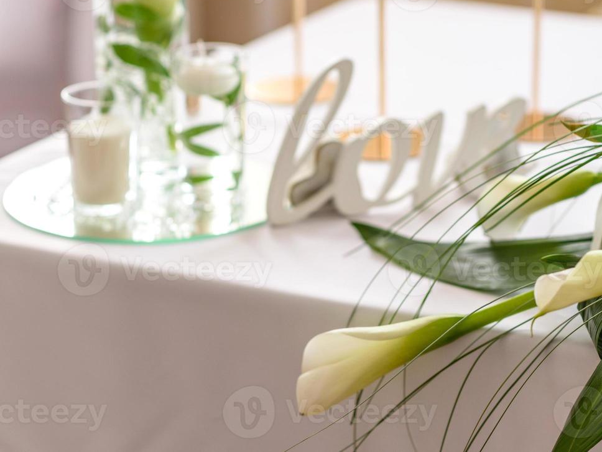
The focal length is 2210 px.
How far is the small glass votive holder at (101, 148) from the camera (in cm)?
160.1
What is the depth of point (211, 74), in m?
1.615
